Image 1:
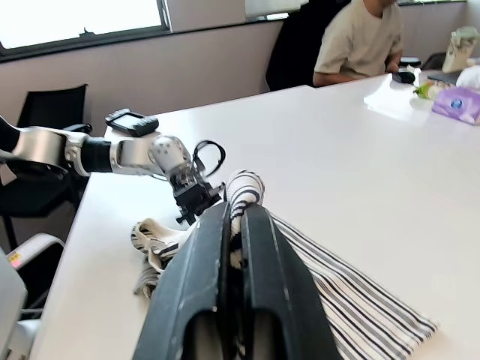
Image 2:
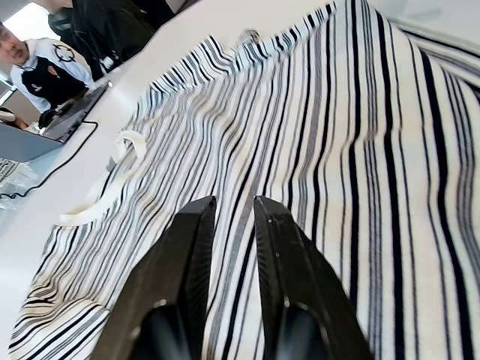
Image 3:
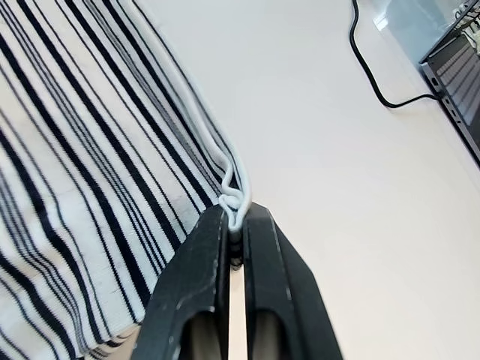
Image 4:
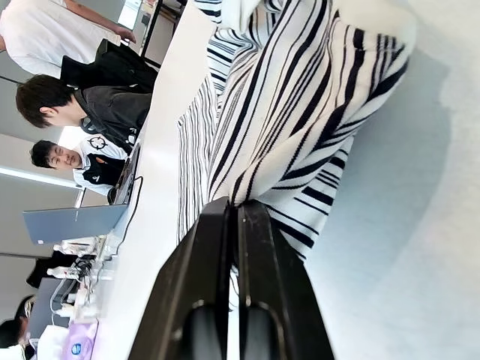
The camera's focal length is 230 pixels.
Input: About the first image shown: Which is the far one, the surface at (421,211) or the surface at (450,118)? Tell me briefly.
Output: The surface at (450,118), it's more distant.
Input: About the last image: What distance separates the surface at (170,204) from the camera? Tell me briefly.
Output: 34.9 centimetres, roughly.
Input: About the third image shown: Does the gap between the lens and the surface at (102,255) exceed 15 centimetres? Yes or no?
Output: no
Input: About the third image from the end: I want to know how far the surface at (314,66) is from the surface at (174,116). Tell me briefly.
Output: About 20.3 centimetres.
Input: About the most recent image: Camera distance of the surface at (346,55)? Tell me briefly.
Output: 10.2 centimetres.
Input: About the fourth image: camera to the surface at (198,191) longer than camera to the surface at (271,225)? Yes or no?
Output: yes
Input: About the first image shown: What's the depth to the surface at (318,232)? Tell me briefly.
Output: The depth is 34.3 centimetres.
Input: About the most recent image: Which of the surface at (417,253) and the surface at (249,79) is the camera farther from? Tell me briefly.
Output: The surface at (249,79) lies farther out.
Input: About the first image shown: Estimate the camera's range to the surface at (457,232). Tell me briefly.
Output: Its depth is about 31.4 centimetres.
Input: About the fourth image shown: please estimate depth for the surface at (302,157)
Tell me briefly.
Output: It's 8.6 centimetres away.
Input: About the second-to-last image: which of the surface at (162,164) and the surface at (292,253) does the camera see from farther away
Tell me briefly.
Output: The surface at (162,164).
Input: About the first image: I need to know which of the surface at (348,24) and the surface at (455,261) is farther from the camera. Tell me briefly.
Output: Probably the surface at (348,24).
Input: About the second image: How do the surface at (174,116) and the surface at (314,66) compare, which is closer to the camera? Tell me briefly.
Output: The surface at (314,66), it seems.
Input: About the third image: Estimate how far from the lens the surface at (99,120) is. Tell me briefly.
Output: Somewhere near 10.9 centimetres.
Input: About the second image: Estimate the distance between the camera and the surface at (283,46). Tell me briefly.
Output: 25.7 centimetres.
